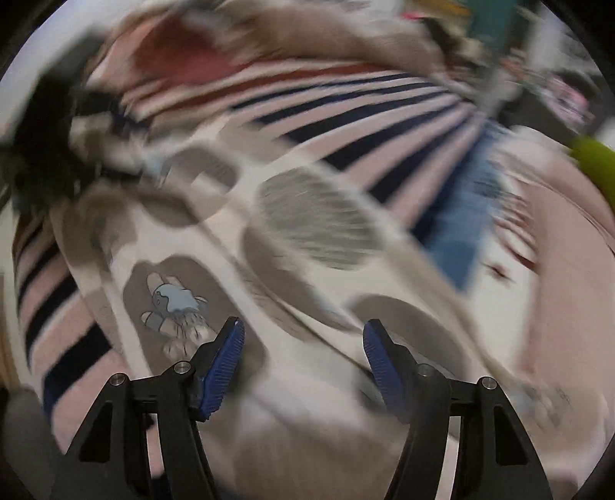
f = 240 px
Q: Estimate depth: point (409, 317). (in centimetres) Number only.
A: 17.8
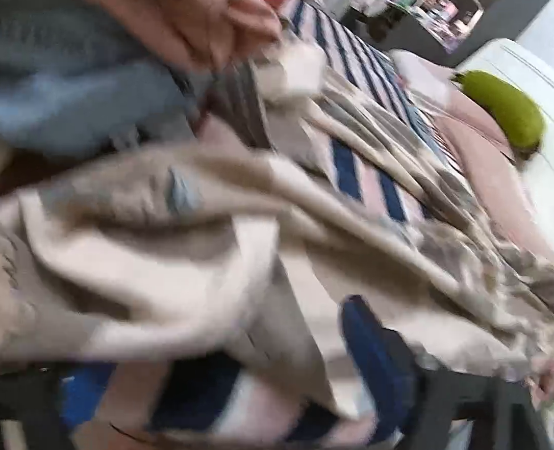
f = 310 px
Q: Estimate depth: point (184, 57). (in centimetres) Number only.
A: 10.8
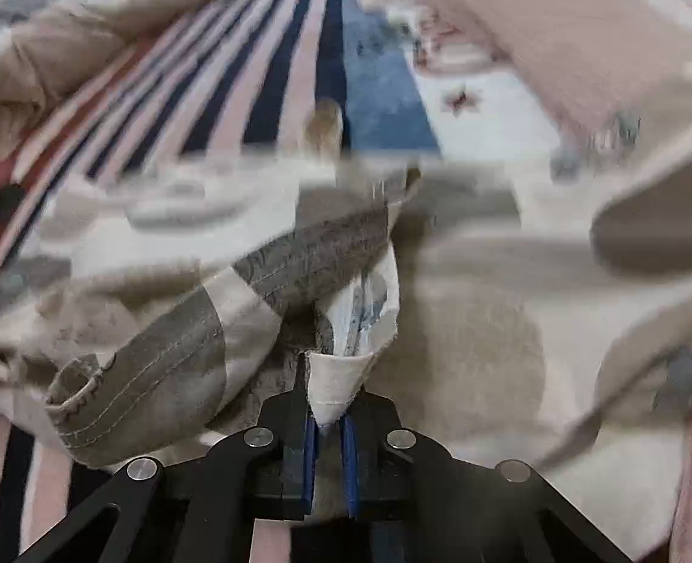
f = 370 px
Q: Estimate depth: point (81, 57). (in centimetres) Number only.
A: 52.0
